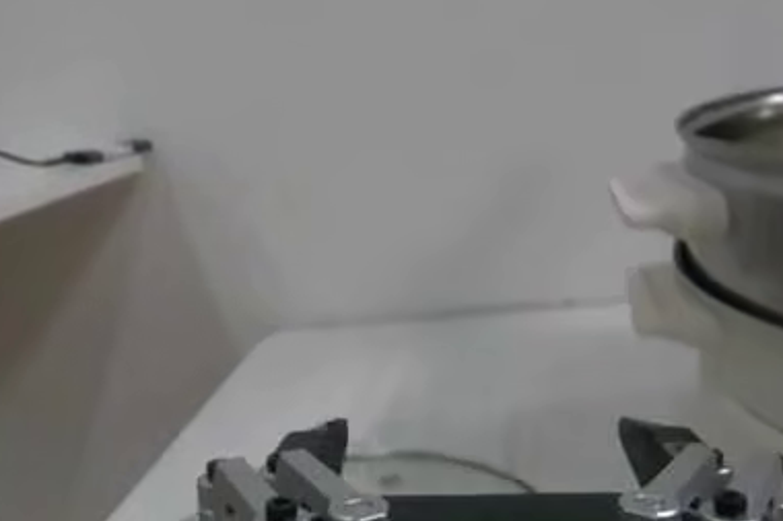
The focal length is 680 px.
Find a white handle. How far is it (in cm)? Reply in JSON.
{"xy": [664, 200], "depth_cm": 31.3}
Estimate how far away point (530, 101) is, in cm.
64.5
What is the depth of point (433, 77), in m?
0.648
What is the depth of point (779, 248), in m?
0.276
